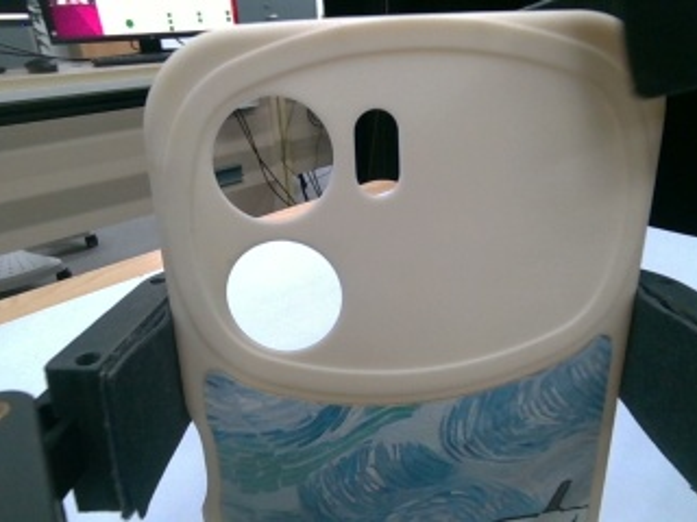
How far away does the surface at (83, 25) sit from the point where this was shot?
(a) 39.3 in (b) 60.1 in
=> b
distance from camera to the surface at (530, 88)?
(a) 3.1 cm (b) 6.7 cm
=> b
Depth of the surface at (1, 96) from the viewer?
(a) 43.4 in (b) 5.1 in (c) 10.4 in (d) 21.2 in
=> a
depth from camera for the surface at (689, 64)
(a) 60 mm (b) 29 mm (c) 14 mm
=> a
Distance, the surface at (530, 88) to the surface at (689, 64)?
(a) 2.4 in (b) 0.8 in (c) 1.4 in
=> b
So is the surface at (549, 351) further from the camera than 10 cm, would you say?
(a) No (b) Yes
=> a
